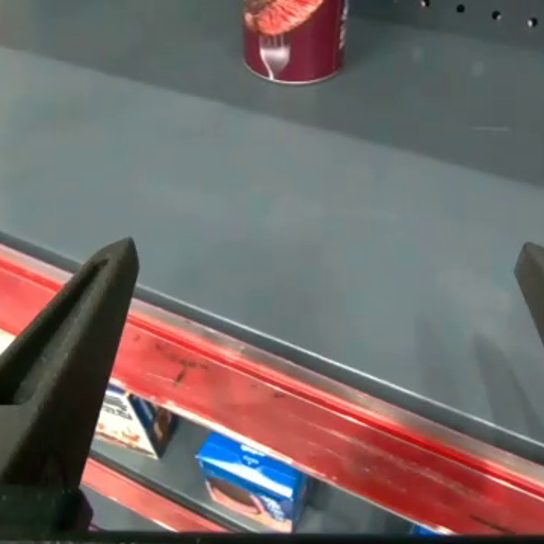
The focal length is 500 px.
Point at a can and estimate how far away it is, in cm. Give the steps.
Location: (292, 27)
Edges: (244, 42), (343, 42)
Size in pixels = 343 - 244 = 99 px
Physical size ≈ 5.6 cm
Depth = focal length * physical size / size in pixels = 500 * 5.6 / 99 = 28.3 cm
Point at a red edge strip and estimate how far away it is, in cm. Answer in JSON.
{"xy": [352, 448], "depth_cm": 16.2}
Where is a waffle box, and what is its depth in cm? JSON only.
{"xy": [256, 484], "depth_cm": 40.9}
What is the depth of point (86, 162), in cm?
22.9
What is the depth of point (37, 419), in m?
0.072
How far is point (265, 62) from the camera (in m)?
0.274
